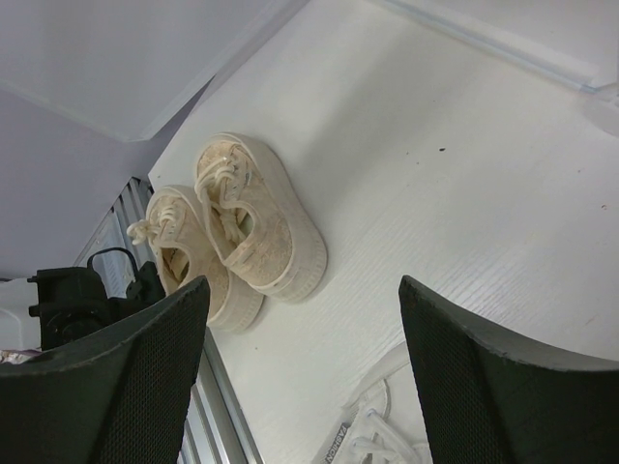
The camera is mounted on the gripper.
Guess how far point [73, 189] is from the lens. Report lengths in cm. 66.2 cm
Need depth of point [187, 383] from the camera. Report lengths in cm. 12.0 cm
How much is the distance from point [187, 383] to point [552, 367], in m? 0.102 m
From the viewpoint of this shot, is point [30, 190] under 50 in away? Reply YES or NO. YES
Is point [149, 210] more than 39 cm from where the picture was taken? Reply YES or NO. YES
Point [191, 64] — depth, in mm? 551 mm
